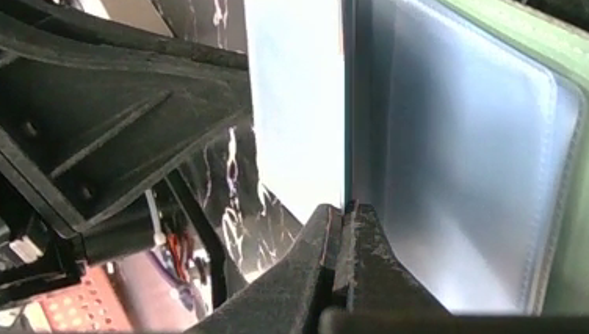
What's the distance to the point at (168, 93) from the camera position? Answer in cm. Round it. 24
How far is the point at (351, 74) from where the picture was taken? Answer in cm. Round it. 17
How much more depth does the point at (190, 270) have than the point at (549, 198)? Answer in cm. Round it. 34
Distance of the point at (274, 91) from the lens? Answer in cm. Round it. 21
